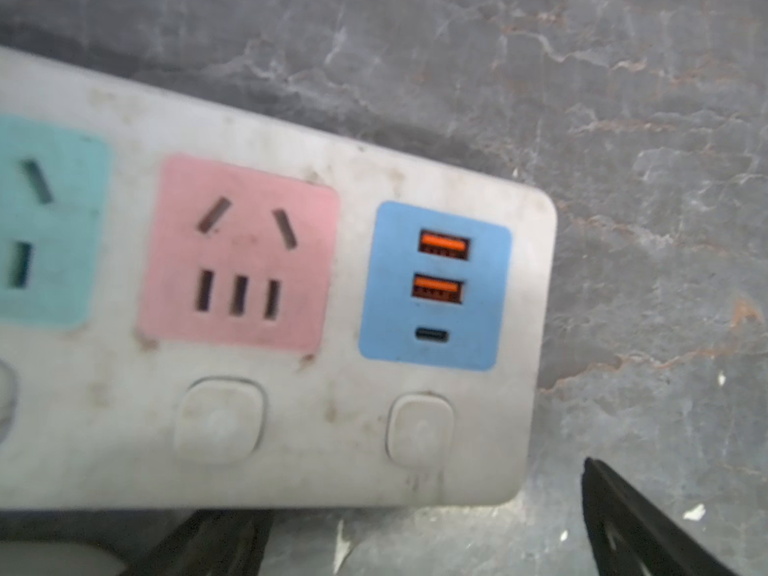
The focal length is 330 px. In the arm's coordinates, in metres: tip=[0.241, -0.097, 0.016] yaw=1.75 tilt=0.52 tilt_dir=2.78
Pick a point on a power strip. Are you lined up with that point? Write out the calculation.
Power strip: at (253, 300)
Going straight down, the gripper lands at: (418, 446)
Offset right in the image: about -0.042 m
Offset up in the image: about 0.048 m
Image right, in the arm's axes = (cos(yaw), sin(yaw)) = (cos(1.75), sin(1.75)) = (-0.178, 0.984)
Image up, in the arm's axes = (-sin(yaw), cos(yaw)) = (-0.984, -0.178)
Move = offset right * image right + offset up * image up = -0.042 * (-0.178, 0.984) + 0.048 * (-0.984, -0.178) = (-0.040, -0.050) m
Target = tip + move = (0.241, -0.097) + (-0.040, -0.050) = (0.201, -0.147) m
Length of the move = sqrt((-0.040)^2 + (-0.050)^2) = 0.064 m
Lined up (within 0.02 m)? 0.064 >= 0.02, so no
